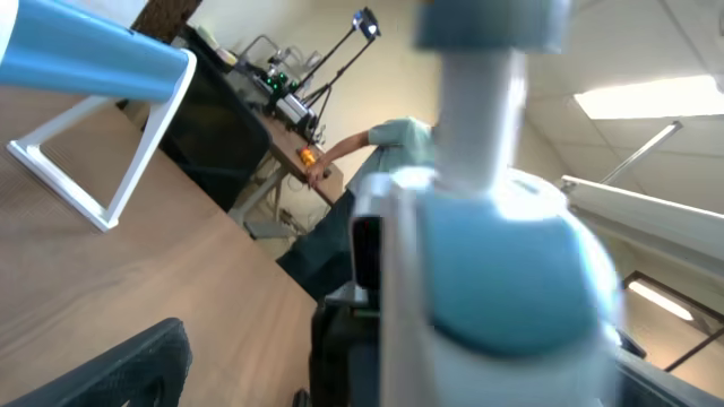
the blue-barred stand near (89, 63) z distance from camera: 337 mm
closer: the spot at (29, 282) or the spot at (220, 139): The spot at (29, 282)
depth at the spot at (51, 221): 487 mm
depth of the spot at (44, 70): 293 mm
